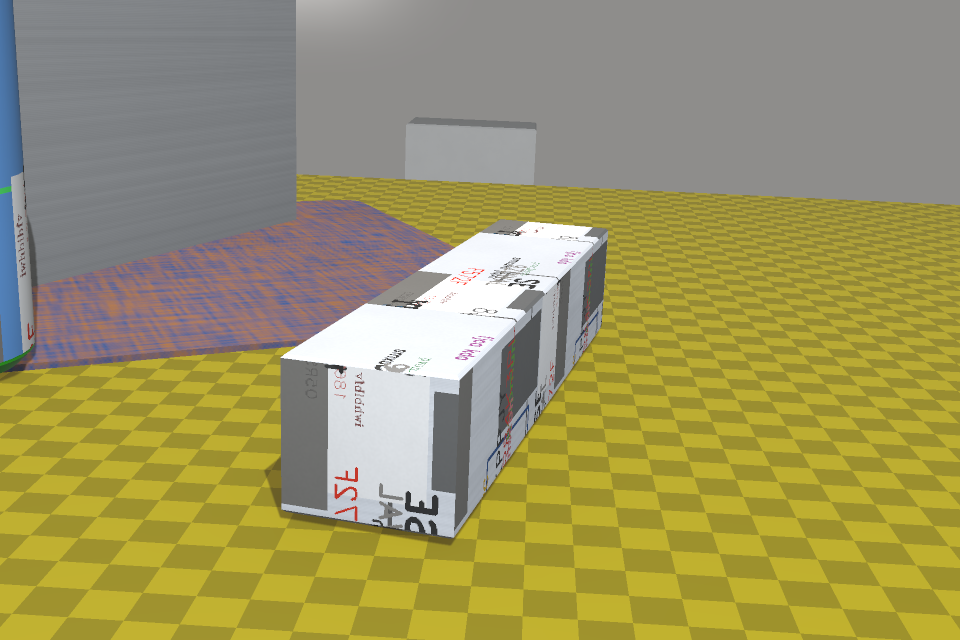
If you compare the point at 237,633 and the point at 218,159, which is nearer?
the point at 237,633

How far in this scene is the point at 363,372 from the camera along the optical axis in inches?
9.59

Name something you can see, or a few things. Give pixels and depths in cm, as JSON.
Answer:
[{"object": "box", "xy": [438, 378], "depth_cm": 23.9}]

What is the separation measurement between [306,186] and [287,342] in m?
0.36

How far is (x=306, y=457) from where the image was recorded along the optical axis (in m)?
0.25

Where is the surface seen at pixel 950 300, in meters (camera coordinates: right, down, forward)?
(0.205, -0.009, 0.496)

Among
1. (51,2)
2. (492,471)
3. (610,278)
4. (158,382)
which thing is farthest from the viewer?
(610,278)

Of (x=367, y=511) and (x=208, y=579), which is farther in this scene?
(x=367, y=511)

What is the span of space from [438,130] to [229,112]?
7.872 feet

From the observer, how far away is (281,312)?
42.5 cm

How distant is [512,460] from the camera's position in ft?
0.98

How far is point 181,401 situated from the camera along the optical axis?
0.33m

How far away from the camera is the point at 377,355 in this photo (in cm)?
25.0

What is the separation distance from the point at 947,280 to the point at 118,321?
1.224ft

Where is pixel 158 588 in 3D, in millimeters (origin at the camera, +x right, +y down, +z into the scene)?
(-64, 54, 227)

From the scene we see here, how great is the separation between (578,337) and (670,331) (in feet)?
0.22

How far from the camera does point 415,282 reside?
318mm

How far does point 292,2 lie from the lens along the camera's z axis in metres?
0.58
